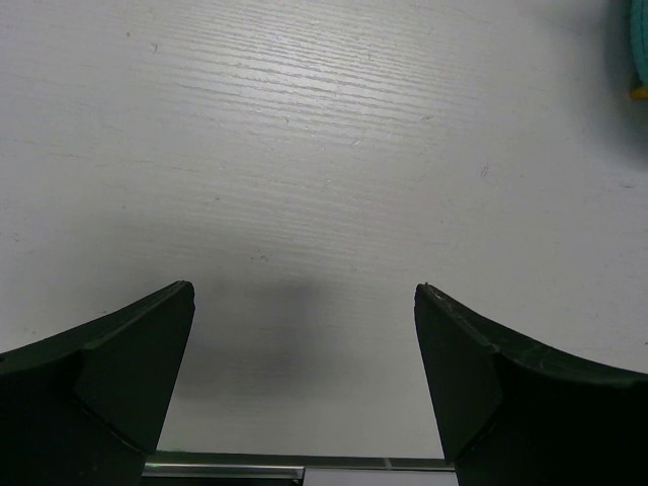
> Find the depth of pixel column 257, row 427.
~10.1 inches
> What's the distance from my viewpoint to pixel column 203, row 465?
~10.1 inches
> Tell me the distance between the camera and pixel column 37, row 289.
~8.6 inches
> Estimate the distance between the camera and pixel column 431, row 164.
~9.3 inches
> How far away does pixel column 415, row 464 sit from the point where this was shot?
~11.0 inches
> Distance from pixel column 203, row 465 to pixel column 431, row 164?
~9.4 inches
